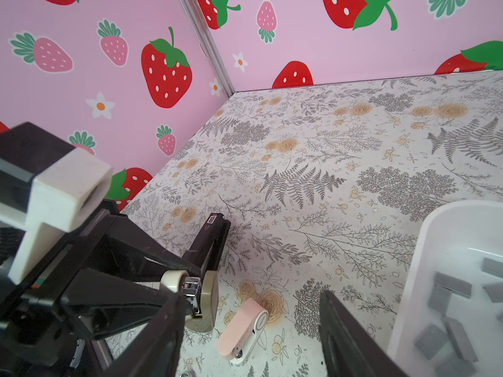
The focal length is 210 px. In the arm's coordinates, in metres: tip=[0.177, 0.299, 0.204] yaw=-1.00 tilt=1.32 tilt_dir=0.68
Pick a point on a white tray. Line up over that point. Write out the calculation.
White tray: pixel (471, 231)
Going straight down, the gripper lands at: (324, 374)
Error right in the image ~ 0.179 m
Error up in the image ~ 0.092 m
Image right, in the arm's axes = (cos(yaw), sin(yaw)) = (cos(-1.00), sin(-1.00)) = (0.540, -0.841)
Image up, in the arm's axes = (-sin(yaw), cos(yaw)) = (0.841, 0.540)
Move = error right * image right + error up * image up = 0.179 * (0.540, -0.841) + 0.092 * (0.841, 0.540) = (0.174, -0.101) m
Goal = tip + move = (0.177, 0.299) + (0.174, -0.101) = (0.351, 0.198) m
Length of the move = sqrt(0.174**2 + (-0.101)**2) = 0.201 m
Lined up to begin with (within 0.02 m)? 0.201 >= 0.02, so no
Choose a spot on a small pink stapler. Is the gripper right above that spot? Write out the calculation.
Small pink stapler: pixel (238, 339)
Going straight down, the gripper lands at: (324, 374)
Error right in the image ~ -0.083 m
Error up in the image ~ 0.028 m
Image right, in the arm's axes = (cos(yaw), sin(yaw)) = (cos(-1.00), sin(-1.00)) = (0.540, -0.841)
Image up, in the arm's axes = (-sin(yaw), cos(yaw)) = (0.841, 0.540)
Move = error right * image right + error up * image up = -0.083 * (0.540, -0.841) + 0.028 * (0.841, 0.540) = (-0.021, 0.085) m
Goal = tip + move = (0.177, 0.299) + (-0.021, 0.085) = (0.156, 0.384) m
Length of the move = sqrt((-0.021)**2 + 0.085**2) = 0.088 m
Lined up (within 0.02 m)? 0.088 >= 0.02, so no
